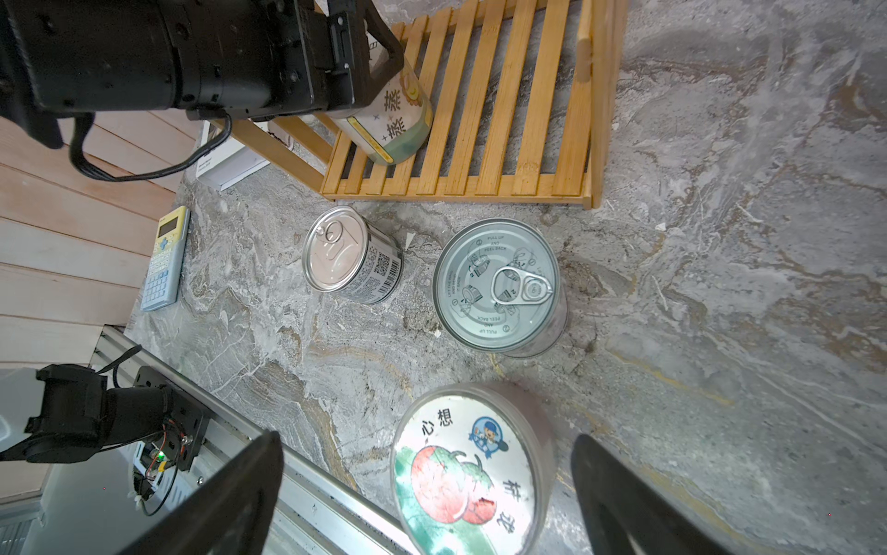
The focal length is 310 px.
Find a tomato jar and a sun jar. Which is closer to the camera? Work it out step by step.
Tomato jar: at (463, 473), depth ≈ 15.9 cm
Sun jar: at (391, 123), depth ≈ 27.4 cm
Compare the depths: 15.9 < 27.4
Closer to the camera: tomato jar
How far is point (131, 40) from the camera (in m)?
0.131
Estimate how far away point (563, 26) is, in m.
0.269
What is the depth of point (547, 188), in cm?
24.4
